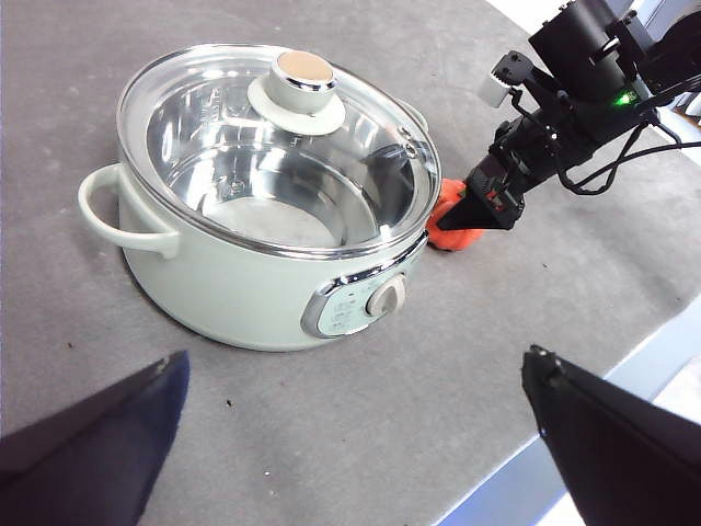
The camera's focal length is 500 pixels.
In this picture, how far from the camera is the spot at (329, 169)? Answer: 48.6 cm, roughly.
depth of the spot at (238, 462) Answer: Around 35.0 cm.
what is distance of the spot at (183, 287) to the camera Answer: Depth: 35.0 cm.
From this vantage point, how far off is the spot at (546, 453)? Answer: Maybe 42.4 cm.
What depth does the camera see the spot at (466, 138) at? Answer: Approximately 71.5 cm.
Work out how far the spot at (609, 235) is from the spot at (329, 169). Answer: Around 40.2 cm, point to point.
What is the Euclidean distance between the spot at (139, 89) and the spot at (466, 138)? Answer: About 47.6 cm.
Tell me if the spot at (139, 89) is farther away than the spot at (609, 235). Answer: No.
